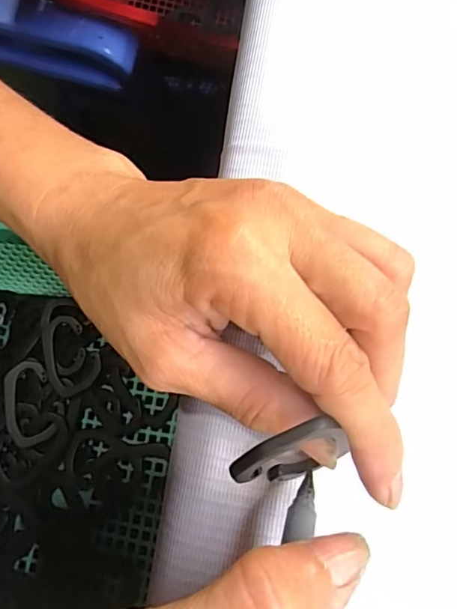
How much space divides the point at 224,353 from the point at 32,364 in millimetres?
233

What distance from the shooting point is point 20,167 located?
168 millimetres

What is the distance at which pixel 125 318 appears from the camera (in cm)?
14.2

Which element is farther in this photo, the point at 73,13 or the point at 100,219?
the point at 73,13

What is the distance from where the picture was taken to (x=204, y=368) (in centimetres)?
14.1

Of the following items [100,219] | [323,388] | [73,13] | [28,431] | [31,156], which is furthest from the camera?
[73,13]

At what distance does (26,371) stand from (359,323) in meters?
0.285

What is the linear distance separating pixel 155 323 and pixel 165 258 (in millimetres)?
21

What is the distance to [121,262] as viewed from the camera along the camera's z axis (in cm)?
13.6

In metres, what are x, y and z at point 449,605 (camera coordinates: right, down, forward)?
(0.076, 0.101, 0.176)

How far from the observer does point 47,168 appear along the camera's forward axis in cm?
16.8

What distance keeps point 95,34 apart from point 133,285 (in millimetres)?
352

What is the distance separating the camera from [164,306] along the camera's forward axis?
0.135 metres

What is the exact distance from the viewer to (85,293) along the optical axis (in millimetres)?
149

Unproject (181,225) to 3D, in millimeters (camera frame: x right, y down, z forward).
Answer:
(-12, -21, 129)

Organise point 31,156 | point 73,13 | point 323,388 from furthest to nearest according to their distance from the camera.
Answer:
point 73,13
point 31,156
point 323,388

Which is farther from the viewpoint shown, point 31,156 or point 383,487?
point 31,156

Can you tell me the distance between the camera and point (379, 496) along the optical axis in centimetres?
13.2

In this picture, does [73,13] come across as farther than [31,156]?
Yes

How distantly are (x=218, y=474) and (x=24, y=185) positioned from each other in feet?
0.388

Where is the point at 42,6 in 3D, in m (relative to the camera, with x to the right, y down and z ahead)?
(-0.164, -0.263, 0.405)

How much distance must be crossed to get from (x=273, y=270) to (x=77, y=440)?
0.839 feet

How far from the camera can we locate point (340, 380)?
0.120 metres
